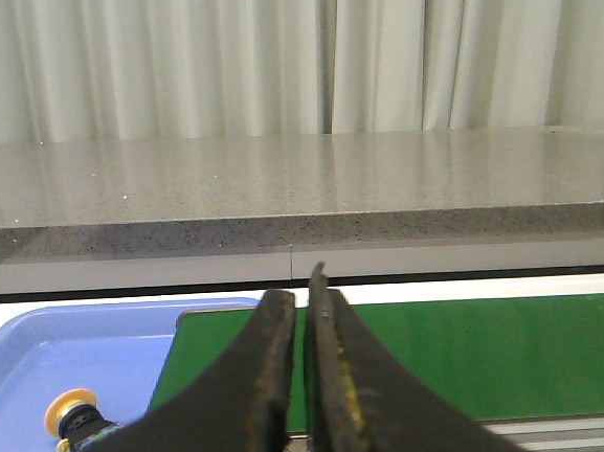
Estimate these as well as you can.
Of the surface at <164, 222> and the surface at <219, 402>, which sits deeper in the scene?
surface at <164, 222>
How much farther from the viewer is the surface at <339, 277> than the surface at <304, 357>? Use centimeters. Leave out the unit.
52.6
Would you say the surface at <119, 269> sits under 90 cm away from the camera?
Yep.
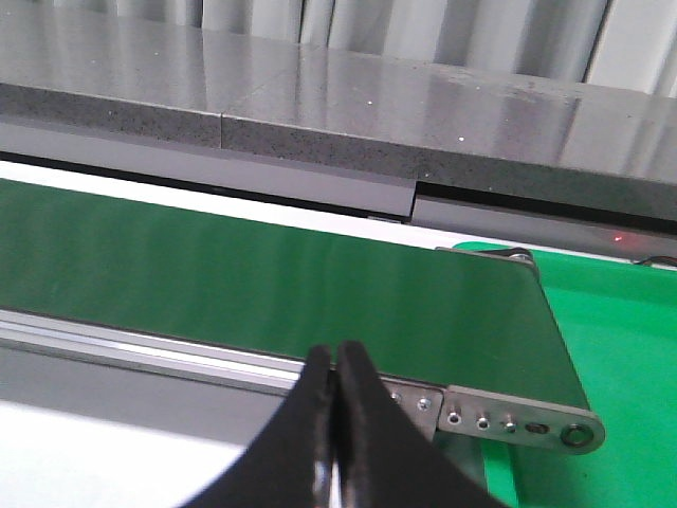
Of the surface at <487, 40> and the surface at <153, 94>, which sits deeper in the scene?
surface at <487, 40>
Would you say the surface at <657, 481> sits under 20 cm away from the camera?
Nope.
